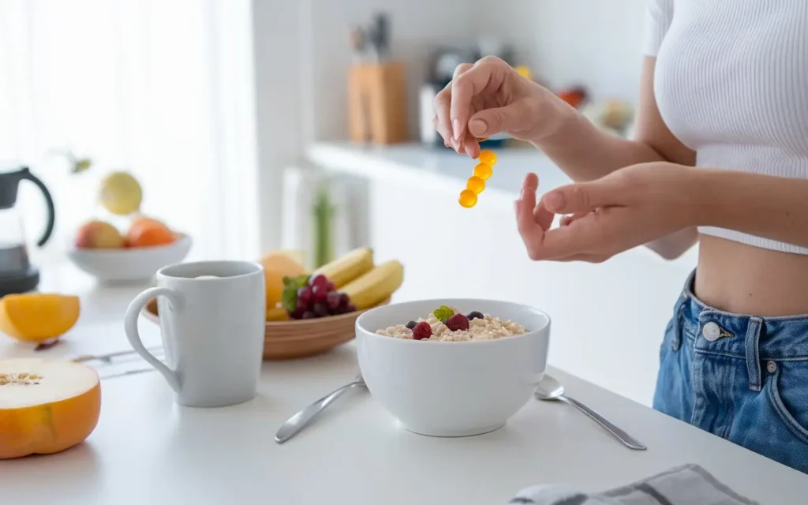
From this vantage point, how far off is the metal spoon at (558, 394)? Reply in plain English.
Answer: Depth: 115.3 centimetres.
For this image, determine the depth of the white ceramic bowl at (453, 368). Reply in plain English.
Answer: The white ceramic bowl at (453, 368) sits about 104.3 centimetres away.
What's the distance to the white mug from the camera position? Reply in plain English.
Answer: Roughly 113.8 centimetres.
Does the wooden utensil holder sit beyond the 100 centimetres mark from the camera? Answer yes or no.
Answer: yes
Let me know the depth of point (31, 413). Reply in plain English.
Answer: It's roughly 104.1 centimetres from the lens.
Find the real distance, not the image one, between the white ceramic bowl at (453, 368) and the white mug at (206, 331). Reply in plain English.
Answer: About 22.4 centimetres.
How long would a straight line from the metal spoon at (558, 394) to the wooden utensil holder at (377, 102) be? Reply in plain English.
Answer: Somewhere around 171.2 centimetres.
